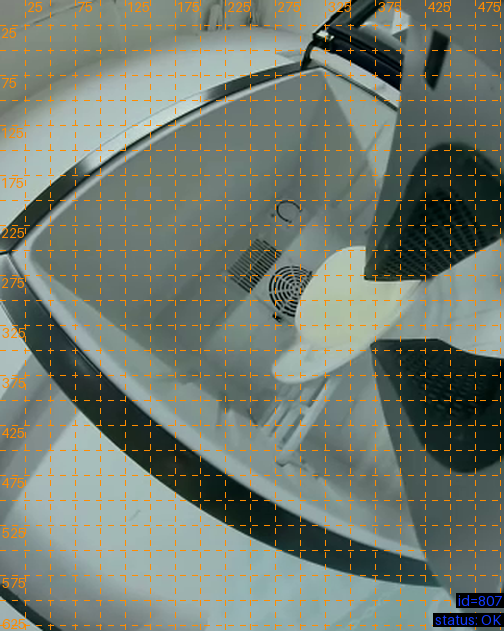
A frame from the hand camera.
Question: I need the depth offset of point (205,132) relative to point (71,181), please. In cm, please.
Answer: It's 4.3 cm farther away.

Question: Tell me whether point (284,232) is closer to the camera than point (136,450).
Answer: no

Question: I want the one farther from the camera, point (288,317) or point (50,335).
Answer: Point (288,317) is more distant.

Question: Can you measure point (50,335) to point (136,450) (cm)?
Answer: It comes to 6.8 cm.

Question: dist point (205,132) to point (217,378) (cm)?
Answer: Just about 27.6 cm.

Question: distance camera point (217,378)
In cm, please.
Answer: Around 29.9 cm.

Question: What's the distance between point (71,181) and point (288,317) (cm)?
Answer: About 29.0 cm, straight-line.

